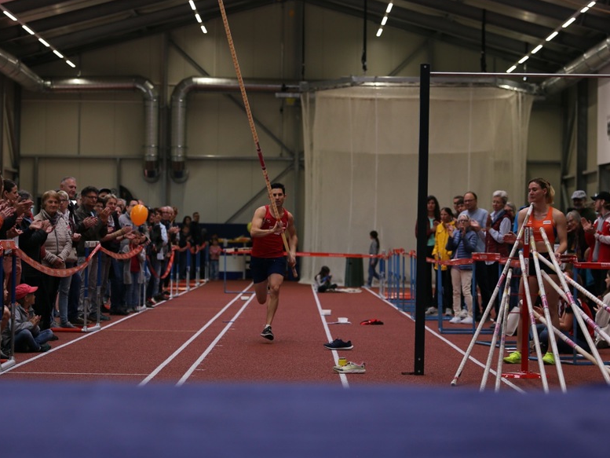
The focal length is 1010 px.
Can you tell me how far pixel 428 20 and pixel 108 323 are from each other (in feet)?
55.1

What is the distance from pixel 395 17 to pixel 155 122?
7500 mm

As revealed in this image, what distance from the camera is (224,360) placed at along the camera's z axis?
9788 millimetres

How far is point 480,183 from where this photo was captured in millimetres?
24989

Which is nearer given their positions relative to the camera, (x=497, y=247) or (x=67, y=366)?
(x=67, y=366)

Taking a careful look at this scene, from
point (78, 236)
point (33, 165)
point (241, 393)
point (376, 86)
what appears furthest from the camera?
point (33, 165)

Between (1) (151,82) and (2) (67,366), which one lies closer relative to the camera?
(2) (67,366)

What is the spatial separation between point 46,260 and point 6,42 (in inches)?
635

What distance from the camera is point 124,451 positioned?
5.01ft

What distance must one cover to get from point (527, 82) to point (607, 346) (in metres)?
16.3

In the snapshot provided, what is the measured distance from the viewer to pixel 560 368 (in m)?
5.91

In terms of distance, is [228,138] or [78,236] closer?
[78,236]

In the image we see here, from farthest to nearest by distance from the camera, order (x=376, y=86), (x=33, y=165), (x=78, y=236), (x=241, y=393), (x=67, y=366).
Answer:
(x=33, y=165) → (x=376, y=86) → (x=78, y=236) → (x=67, y=366) → (x=241, y=393)

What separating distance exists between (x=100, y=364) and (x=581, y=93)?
2107 centimetres

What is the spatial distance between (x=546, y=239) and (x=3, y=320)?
4.97m

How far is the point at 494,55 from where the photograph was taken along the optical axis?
29.2 meters

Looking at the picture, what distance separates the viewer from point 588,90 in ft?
89.4

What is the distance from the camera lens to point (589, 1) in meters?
21.0

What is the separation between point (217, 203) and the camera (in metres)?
30.3

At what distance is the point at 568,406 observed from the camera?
161cm

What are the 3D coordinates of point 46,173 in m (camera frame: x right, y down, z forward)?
(-7.74, -1.67, 30.05)

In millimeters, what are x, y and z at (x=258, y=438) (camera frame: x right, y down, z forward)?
(-71, 320, 1552)

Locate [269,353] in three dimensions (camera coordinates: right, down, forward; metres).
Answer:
(-0.37, 1.29, 10.53)
